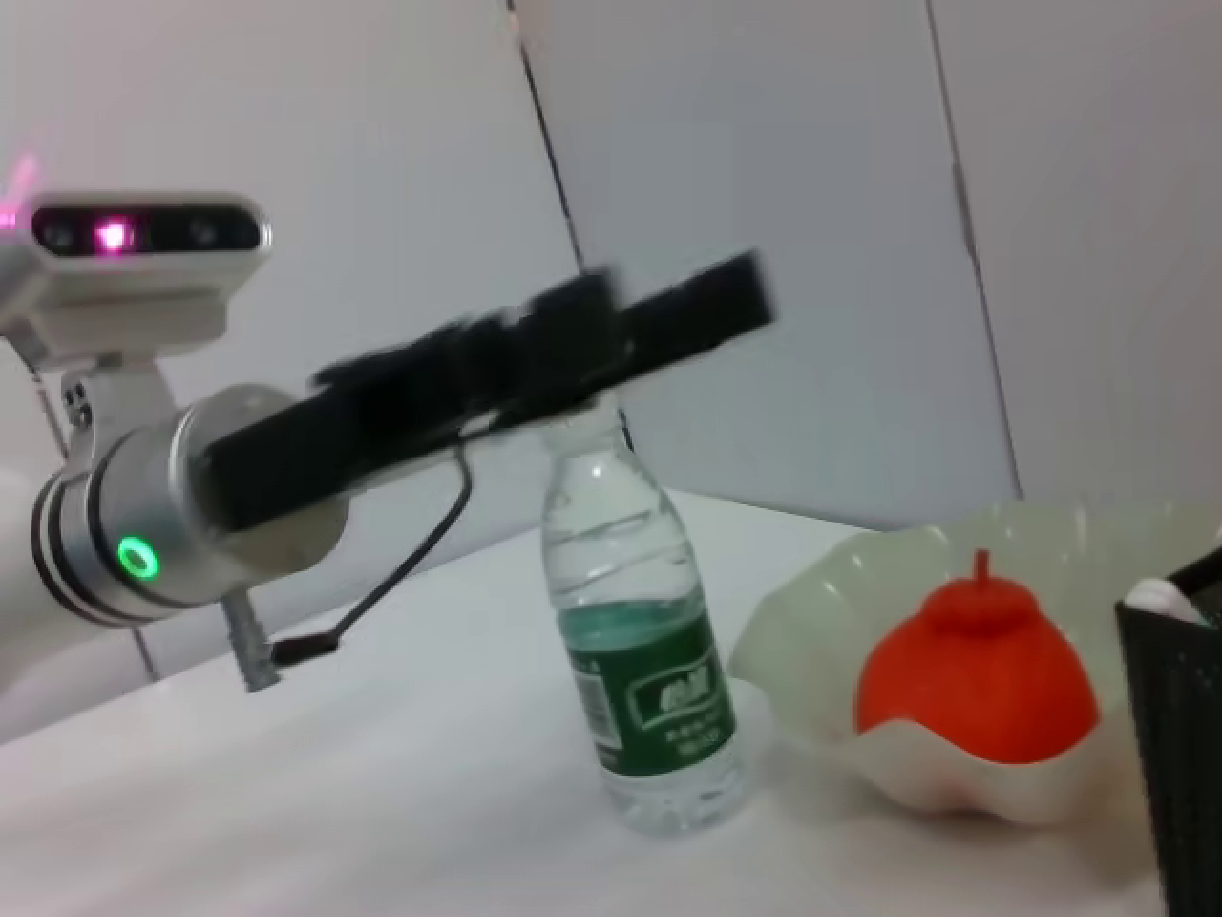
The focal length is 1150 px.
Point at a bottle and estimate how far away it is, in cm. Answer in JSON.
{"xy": [640, 661], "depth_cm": 43.7}
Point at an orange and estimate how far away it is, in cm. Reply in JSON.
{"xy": [978, 673], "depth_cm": 41.0}
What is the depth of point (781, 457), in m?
0.803
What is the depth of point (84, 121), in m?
0.772
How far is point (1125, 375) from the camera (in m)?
0.542
